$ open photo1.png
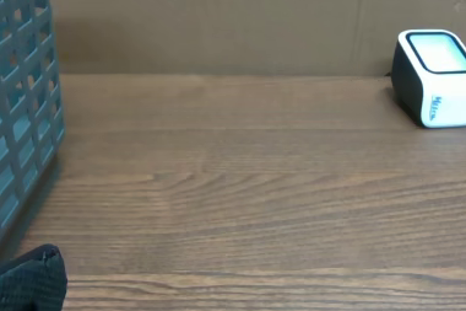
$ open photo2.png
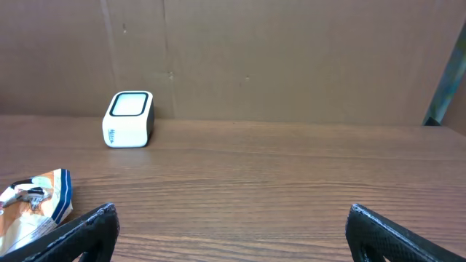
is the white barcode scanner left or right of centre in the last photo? left
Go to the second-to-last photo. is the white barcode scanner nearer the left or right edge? right
